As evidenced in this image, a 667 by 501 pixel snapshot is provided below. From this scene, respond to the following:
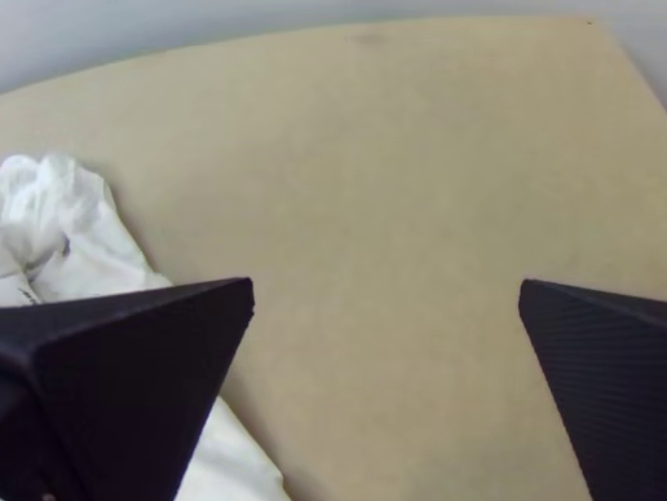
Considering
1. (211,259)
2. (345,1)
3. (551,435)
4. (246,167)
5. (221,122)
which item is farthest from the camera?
(345,1)

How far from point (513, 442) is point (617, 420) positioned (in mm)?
209

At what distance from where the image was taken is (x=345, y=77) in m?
0.448

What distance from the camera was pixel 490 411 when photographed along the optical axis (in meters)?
0.257

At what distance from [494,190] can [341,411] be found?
20.7 cm

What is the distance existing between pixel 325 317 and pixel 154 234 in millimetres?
177

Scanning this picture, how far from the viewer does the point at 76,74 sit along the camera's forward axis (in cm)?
57.3

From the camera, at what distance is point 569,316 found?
0.081 metres

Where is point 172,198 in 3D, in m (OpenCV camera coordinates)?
(-0.151, -0.044, 0.394)

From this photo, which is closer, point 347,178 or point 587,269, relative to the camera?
point 587,269

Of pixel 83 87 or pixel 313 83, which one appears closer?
pixel 313 83

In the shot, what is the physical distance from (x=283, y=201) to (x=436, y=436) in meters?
0.222

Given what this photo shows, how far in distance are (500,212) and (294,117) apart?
22.1cm

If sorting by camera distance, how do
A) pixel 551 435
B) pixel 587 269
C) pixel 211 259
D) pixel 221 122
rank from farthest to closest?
pixel 221 122 → pixel 211 259 → pixel 587 269 → pixel 551 435

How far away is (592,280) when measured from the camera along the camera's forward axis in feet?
0.936

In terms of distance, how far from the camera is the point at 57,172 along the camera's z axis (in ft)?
1.276

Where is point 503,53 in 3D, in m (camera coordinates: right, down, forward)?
(0.187, -0.215, 0.432)

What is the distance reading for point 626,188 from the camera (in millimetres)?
317

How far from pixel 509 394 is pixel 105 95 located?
57.3 cm

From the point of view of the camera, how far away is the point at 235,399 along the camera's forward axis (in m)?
0.290

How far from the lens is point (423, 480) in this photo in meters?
0.243

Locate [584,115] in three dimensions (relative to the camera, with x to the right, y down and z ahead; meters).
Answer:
(0.243, -0.125, 0.366)
